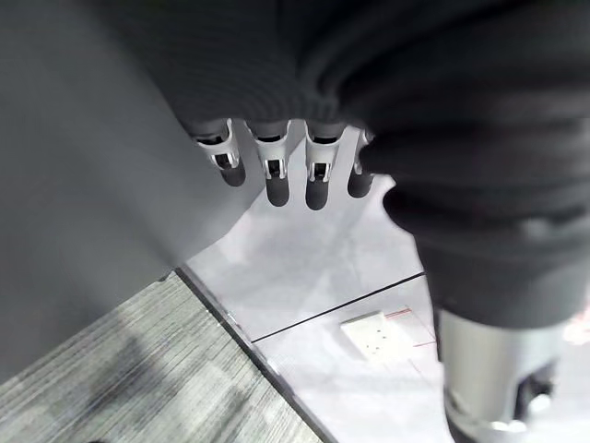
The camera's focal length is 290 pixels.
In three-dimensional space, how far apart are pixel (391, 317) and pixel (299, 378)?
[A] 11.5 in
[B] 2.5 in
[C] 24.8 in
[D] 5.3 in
[A] 11.5 in
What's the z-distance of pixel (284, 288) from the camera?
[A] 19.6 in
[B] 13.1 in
[A] 19.6 in
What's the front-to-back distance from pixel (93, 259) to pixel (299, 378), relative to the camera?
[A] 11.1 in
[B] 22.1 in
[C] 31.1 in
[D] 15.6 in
[D] 15.6 in
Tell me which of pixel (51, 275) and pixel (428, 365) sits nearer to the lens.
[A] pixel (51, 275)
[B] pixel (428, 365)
[A] pixel (51, 275)
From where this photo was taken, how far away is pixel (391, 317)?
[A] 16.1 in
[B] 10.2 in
[A] 16.1 in
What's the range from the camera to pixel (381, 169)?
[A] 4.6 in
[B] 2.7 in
[B] 2.7 in
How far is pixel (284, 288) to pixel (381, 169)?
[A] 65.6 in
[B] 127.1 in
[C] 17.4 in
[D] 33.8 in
[C] 17.4 in
